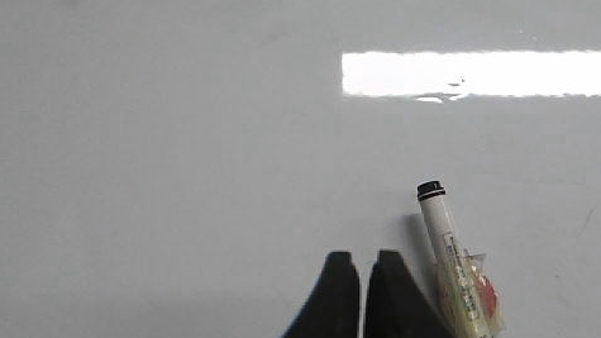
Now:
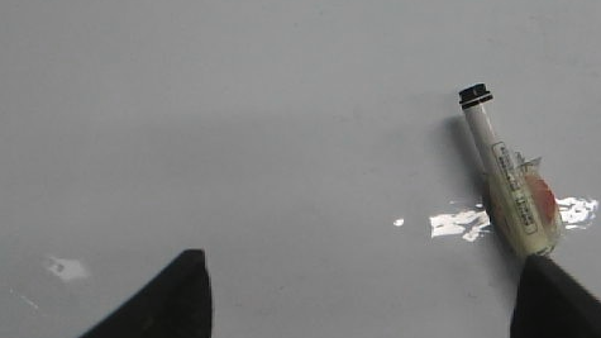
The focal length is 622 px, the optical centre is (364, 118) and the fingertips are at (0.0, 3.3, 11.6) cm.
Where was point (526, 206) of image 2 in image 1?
[470, 294]
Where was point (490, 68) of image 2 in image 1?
[445, 175]
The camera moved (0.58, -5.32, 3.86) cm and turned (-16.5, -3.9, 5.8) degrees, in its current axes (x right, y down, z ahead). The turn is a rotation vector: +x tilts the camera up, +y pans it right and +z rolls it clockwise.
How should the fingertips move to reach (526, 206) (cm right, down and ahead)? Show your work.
Same point in image 1: (470, 294)
Lens distortion: small
Without the rotation = (470, 294) rotated by (16.5, 3.9, -5.8) degrees = (518, 98)
Disparity in y = 98 - 206 = -108 px
Pixels from centre = 98 - 118 = -20 px
Depth = (focal length * move down - pixels from centre * move ahead) / disparity = (622 * (-5.32) - (-20) * 3.86) / (-108) = (-3309.04 - (-77.2)) / (-108) = -3231.84 / (-108) = 29.9 cm
Right of the camera = (x - centre x) * depth / focal length = (526 - 364) * 29.9 / 622 = 7.8 cm
Down from the camera = (y - centre y) * depth / focal length = (206 - 118) * 29.9 / 622 = 4.2 cm
From the fingertips = (right, down, depth) - fingertips = (7.8, 4.2, 29.9) - (0.0, 3.3, 11.6) = (7.8, 0.9, 18.3) cm
Is that point where the fingertips would close? no
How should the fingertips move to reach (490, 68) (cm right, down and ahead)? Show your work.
Same point in image 1: (445, 175)
Lens distortion: small
Without the rotation = (445, 175) rotated by (16.5, 3.9, -5.8) degrees = (487, -17)
Disparity in y = -17 - 68 = -85 px
Pixels from centre = -17 - 118 = -135 px
Depth = (focal length * move down - pixels from centre * move ahead) / disparity = (622 * (-5.32) - (-135) * 3.86) / (-85) = (-3309.04 - (-521.1)) / (-85) = -2787.94 / (-85) = 32.8 cm
Right of the camera = (x - centre x) * depth / focal length = (490 - 364) * 32.8 / 622 = 6.6 cm
Down from the camera = (y - centre y) * depth / focal length = (68 - 118) * 32.8 / 622 = -2.6 cm
From the fingertips = (right, down, depth) - fingertips = (6.6, -2.6, 32.8) - (0.0, 3.3, 11.6) = (6.6, -5.9, 21.2) cm
Is that point where the fingertips would close? no
